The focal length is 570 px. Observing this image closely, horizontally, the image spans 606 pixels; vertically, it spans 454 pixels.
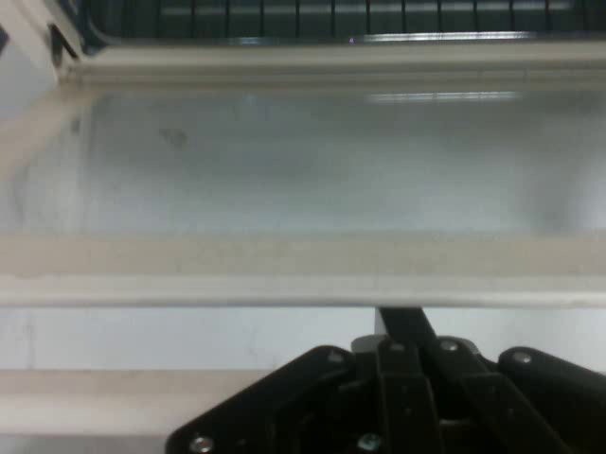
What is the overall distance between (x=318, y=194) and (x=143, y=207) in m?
0.120

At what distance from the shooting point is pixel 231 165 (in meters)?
0.395

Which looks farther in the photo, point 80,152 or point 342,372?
point 80,152

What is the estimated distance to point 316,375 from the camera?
124 mm

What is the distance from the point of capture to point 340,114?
403 millimetres

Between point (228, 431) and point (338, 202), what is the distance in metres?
0.289

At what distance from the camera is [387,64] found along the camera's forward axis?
0.378 meters

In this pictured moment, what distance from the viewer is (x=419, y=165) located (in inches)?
15.54

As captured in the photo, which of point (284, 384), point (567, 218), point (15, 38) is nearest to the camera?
point (284, 384)

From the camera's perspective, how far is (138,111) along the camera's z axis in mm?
410

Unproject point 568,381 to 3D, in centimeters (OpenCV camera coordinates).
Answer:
(5.7, 3.3, 12.4)

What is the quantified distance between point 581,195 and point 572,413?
29.8 cm

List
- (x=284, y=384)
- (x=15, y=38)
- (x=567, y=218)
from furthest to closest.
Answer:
(x=567, y=218), (x=15, y=38), (x=284, y=384)

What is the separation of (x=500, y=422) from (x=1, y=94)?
42.3 cm

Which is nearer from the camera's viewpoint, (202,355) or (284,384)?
(284,384)

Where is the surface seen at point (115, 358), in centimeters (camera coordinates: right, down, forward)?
(-11.7, 8.3, 35.9)

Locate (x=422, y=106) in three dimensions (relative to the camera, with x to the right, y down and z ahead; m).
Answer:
(0.084, -0.085, 0.405)

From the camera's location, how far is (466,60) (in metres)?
0.371

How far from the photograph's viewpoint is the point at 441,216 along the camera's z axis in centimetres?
38.6

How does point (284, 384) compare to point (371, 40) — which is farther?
point (371, 40)

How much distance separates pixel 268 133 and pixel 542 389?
30.1cm

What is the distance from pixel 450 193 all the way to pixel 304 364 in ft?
0.934

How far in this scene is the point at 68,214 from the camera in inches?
15.62
